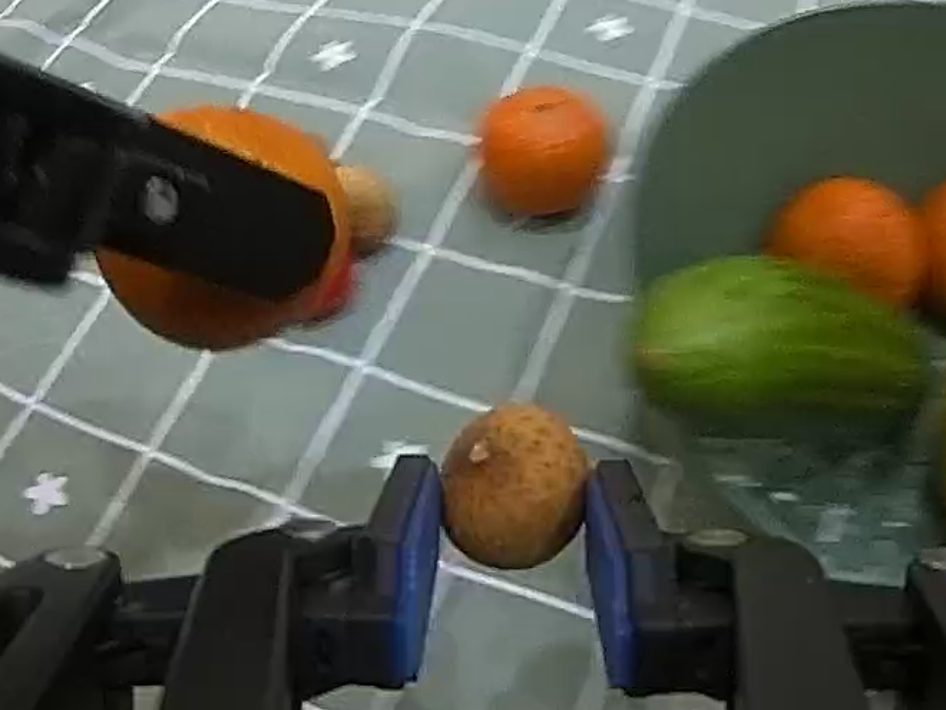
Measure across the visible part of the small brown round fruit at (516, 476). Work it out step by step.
Actual size: about 2.4 cm
Edge pixels: (516, 403), (516, 570)
Apparent size = 570 - 403 = 167 px
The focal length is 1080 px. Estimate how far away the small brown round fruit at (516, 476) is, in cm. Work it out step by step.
Depth = focal length * actual size / apparent size = 1080 * 2.4 / 167 = 15.5 cm
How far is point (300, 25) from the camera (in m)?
0.42
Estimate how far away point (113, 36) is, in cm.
42.9
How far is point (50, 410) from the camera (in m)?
0.31
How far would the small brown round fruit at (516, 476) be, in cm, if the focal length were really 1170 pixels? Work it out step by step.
Depth = focal length * actual size / apparent size = 1170 * 2.4 / 167 = 16.8 cm
